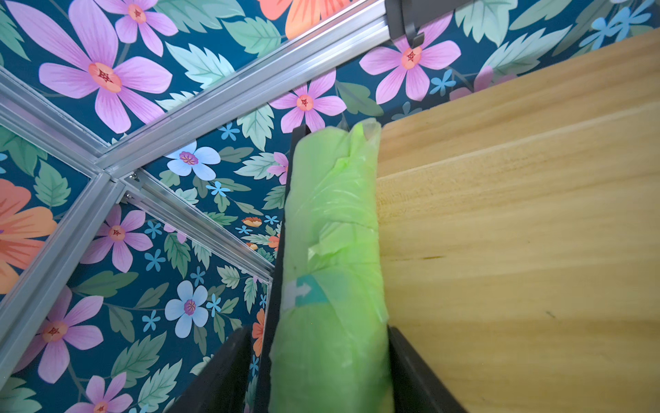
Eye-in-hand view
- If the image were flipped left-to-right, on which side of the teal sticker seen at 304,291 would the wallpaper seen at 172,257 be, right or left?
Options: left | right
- right
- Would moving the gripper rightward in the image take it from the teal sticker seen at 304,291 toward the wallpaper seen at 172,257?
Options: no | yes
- no
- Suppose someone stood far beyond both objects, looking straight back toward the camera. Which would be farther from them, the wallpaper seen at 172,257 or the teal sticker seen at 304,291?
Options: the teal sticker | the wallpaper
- the teal sticker
